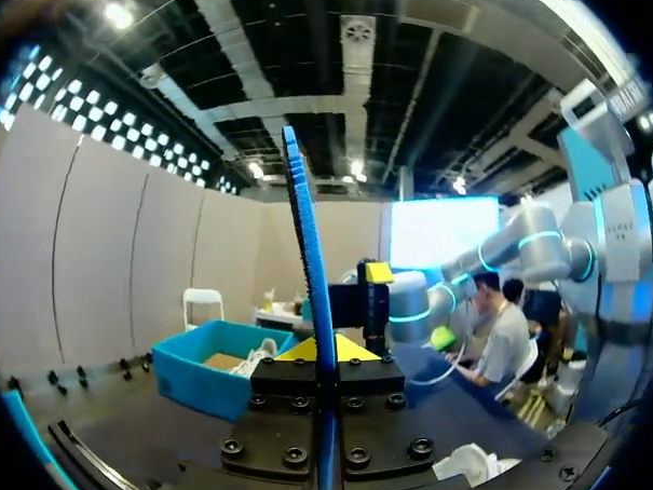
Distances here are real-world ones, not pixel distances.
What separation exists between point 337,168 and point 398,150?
212.6 cm

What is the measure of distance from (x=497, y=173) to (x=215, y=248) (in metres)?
7.583

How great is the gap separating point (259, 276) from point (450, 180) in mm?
6642

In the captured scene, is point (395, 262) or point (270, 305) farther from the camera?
point (395, 262)

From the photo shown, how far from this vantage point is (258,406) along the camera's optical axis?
63 mm

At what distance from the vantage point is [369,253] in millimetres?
2385

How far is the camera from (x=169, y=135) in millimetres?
4810

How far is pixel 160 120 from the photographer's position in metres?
4.297

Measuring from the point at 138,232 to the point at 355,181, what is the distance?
667.9 cm

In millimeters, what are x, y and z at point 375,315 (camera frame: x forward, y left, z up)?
(305, -68, -99)

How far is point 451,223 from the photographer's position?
178.6cm

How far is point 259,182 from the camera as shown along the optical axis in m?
7.416

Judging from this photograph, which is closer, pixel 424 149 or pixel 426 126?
pixel 426 126

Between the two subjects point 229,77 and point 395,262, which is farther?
point 229,77

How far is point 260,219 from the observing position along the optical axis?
110.81 inches

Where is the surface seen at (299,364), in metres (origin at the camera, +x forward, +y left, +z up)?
(0.083, 0.011, -0.048)

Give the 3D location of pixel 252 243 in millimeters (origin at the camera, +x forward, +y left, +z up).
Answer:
(2755, 931, 22)

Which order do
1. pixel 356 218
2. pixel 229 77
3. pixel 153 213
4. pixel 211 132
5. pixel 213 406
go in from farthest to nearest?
pixel 211 132 → pixel 229 77 → pixel 356 218 → pixel 153 213 → pixel 213 406

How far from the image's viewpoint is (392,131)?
5324 mm

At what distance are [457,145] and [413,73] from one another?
263.3cm

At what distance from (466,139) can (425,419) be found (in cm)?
655.7

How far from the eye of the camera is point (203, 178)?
6.472m

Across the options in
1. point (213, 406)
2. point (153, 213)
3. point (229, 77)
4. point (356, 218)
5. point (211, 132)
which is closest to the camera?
point (213, 406)
